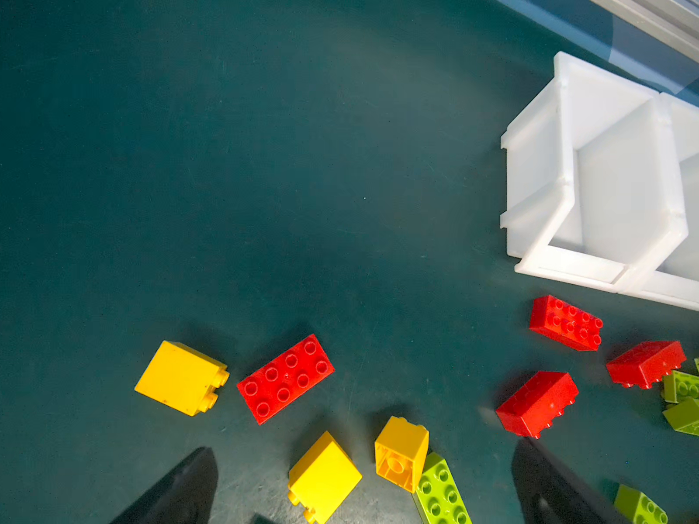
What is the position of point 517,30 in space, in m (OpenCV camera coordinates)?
(0.214, -0.274, 0.374)

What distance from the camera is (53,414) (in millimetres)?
195

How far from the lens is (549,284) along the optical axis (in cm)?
30.2

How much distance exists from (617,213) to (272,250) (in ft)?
1.129

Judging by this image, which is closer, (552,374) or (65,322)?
(65,322)

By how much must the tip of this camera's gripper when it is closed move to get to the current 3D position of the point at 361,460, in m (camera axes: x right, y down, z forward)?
(0.006, 0.093, 0.133)

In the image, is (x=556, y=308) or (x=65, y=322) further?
(x=556, y=308)

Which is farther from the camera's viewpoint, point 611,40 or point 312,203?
point 611,40

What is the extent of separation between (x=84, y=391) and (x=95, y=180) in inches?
5.65

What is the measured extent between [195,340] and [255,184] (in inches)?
4.98

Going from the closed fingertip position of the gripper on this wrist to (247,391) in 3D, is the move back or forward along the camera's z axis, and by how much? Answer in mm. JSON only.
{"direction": "forward", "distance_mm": 111}

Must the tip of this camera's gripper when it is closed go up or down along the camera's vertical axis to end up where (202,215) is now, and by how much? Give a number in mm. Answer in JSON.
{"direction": "up", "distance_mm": 88}

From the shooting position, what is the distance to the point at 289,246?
0.827 ft

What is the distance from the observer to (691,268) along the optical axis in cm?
31.7

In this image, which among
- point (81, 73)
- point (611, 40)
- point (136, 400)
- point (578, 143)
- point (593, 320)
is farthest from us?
point (611, 40)

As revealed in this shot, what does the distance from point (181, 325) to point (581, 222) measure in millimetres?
414

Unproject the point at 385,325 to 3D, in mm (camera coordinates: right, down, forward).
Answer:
(32, 53, 254)

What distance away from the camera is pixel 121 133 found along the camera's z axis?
9.63 inches

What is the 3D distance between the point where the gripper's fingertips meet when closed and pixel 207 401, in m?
0.144

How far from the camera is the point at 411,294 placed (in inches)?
10.45

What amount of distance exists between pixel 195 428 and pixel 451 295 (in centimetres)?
23.0

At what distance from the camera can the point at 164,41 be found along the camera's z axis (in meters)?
0.270

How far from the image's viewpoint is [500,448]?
25.2 centimetres

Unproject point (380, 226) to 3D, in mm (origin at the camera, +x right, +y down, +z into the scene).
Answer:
(29, -30, 274)

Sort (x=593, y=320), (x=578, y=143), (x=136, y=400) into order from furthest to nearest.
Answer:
(x=578, y=143), (x=593, y=320), (x=136, y=400)

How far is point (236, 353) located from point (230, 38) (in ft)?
0.878

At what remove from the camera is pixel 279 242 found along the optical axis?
25.1 cm
